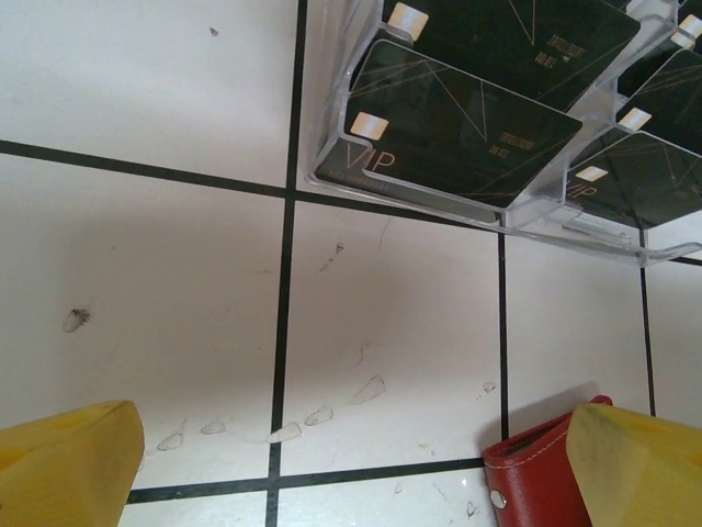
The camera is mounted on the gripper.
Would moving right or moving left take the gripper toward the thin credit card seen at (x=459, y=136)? Right.
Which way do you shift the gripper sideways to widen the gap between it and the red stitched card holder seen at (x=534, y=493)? Left.
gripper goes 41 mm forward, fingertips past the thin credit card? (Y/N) N.
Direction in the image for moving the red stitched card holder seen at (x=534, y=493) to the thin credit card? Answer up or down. Up.
